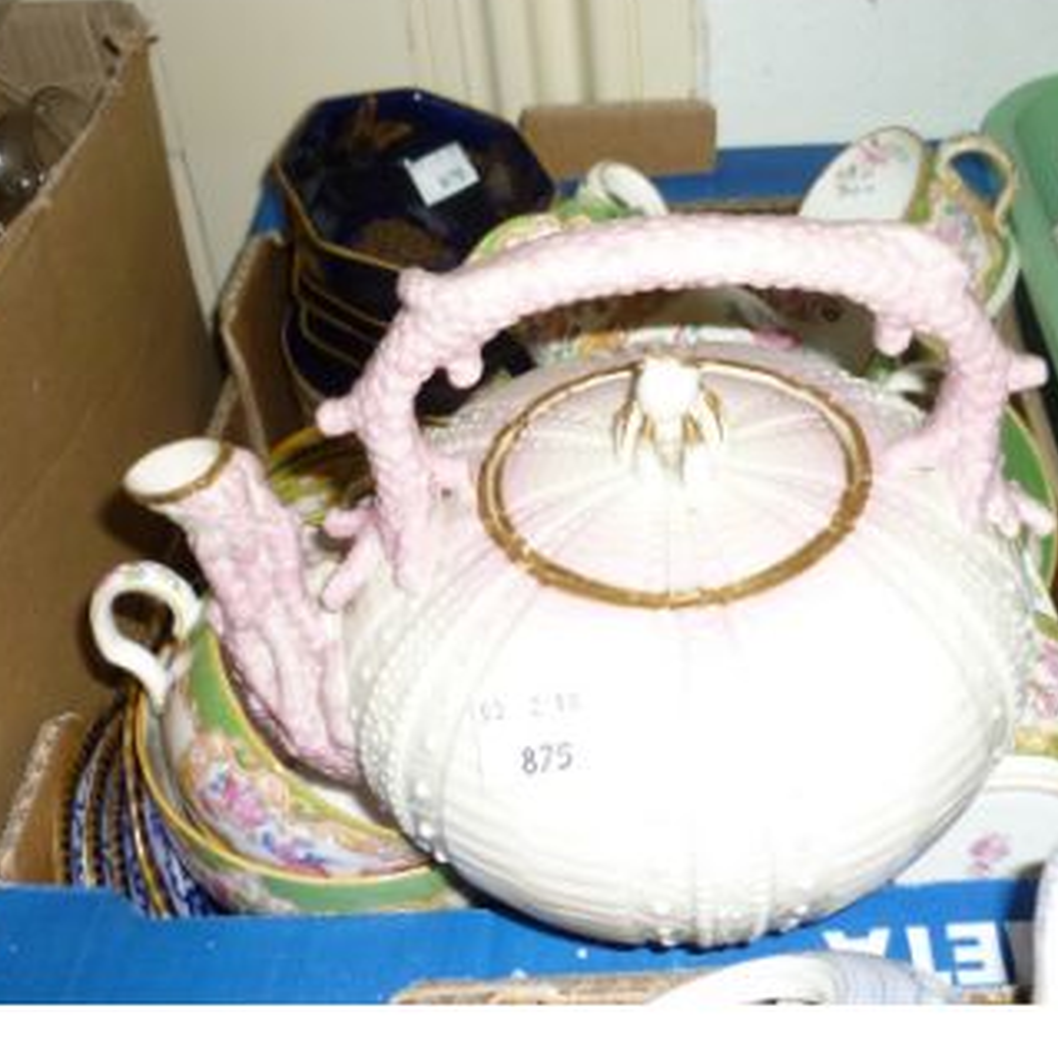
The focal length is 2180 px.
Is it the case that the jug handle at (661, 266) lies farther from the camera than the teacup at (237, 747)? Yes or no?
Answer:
No.
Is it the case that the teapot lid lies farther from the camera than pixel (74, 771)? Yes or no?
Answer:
No.
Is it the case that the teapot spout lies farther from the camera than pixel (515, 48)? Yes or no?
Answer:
No.
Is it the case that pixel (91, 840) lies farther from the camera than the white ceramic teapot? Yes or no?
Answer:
Yes.
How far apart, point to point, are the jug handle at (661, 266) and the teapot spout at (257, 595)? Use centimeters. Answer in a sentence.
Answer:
The 3D distance between the jug handle at (661, 266) and the teapot spout at (257, 595) comes to 12.7 cm.
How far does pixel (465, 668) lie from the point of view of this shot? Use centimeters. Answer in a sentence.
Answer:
Relative to the camera, pixel (465, 668) sits at a depth of 48.8 cm.
